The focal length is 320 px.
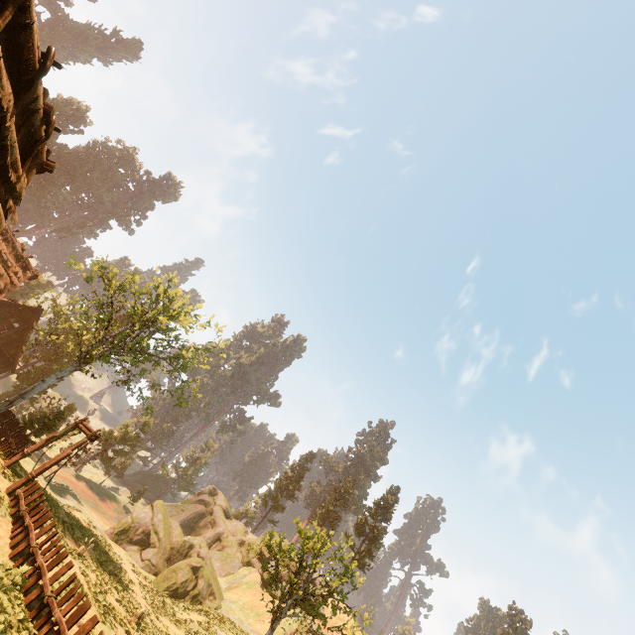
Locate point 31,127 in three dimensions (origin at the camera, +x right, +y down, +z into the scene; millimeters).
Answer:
(-6705, -4451, 7438)

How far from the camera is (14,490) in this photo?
532 inches

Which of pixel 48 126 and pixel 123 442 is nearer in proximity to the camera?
pixel 48 126

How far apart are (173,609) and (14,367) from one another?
85.5 feet

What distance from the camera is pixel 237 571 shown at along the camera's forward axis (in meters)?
38.1

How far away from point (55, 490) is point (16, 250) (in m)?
23.7

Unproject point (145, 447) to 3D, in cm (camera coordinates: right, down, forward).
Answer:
(-3765, 2853, 6944)

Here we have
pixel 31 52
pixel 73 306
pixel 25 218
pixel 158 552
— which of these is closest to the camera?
pixel 31 52

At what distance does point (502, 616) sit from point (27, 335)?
109 m

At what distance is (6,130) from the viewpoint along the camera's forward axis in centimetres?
623

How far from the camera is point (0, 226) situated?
24.2 ft

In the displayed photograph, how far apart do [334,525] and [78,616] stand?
50947 mm

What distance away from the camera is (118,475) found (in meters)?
55.0

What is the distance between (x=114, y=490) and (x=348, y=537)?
41.6 metres

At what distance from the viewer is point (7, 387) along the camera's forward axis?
63688 mm

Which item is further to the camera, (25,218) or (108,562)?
(25,218)

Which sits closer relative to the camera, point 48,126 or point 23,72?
point 23,72

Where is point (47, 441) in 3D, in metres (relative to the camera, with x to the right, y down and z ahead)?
(-14.61, 6.67, 17.16)

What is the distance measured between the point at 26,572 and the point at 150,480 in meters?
71.5

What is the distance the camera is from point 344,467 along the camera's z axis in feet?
241

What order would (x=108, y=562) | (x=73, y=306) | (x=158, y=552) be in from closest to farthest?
(x=108, y=562), (x=158, y=552), (x=73, y=306)

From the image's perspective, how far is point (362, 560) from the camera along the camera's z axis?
41750mm

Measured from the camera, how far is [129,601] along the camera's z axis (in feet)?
59.7
